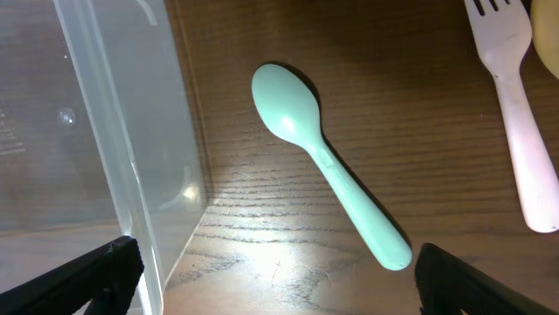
Q: checking depth order, the spot at (x=520, y=204) or the spot at (x=125, y=253) nearer the camera?
A: the spot at (x=125, y=253)
Q: Measure the spot at (x=154, y=154) to the spot at (x=263, y=170), straight line.
A: 7.4 cm
Q: What distance separates the spot at (x=379, y=198) from the camera?
A: 19.0 cm
Q: So how far away from us is the spot at (x=512, y=276) in this picture?
A: 19.6 cm
Q: What's the distance from my viewpoint to the spot at (x=263, y=170)?
A: 19.2 cm
